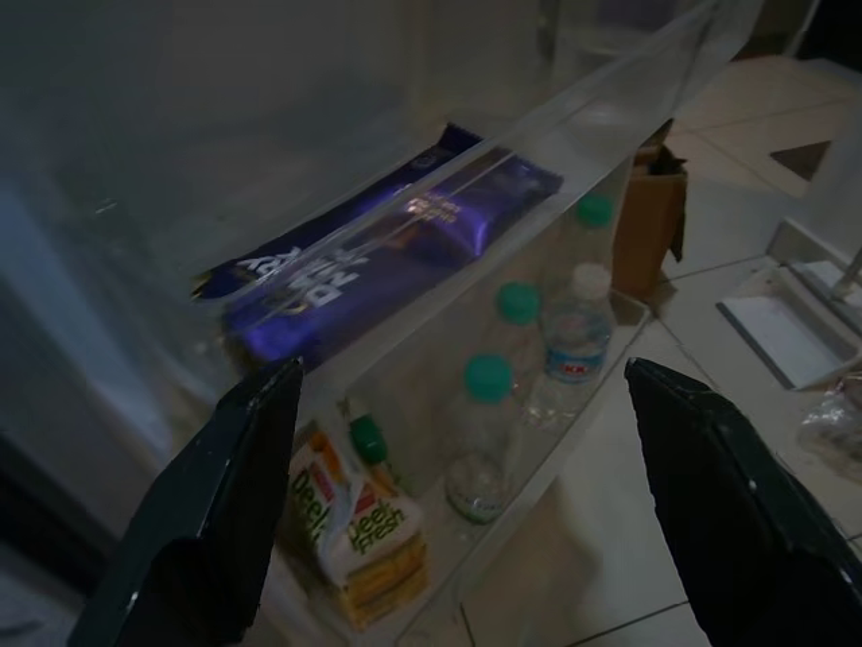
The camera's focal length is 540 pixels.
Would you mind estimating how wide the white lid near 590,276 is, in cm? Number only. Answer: 3.1
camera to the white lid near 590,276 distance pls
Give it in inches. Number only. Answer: 16.6
